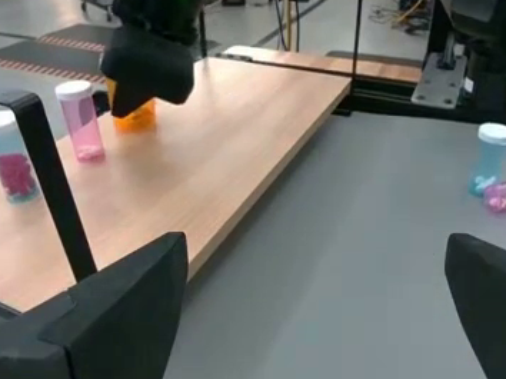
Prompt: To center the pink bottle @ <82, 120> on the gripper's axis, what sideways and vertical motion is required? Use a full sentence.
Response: To line the gripper up with the pink bottle @ <82, 120> in its own frame, it should move 16.4 centimetres to the left and 3.1 centimetres down.

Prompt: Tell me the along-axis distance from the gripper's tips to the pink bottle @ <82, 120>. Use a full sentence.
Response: For the fingertips to be even with the pink bottle @ <82, 120>, the arm must advance 25.7 centimetres.

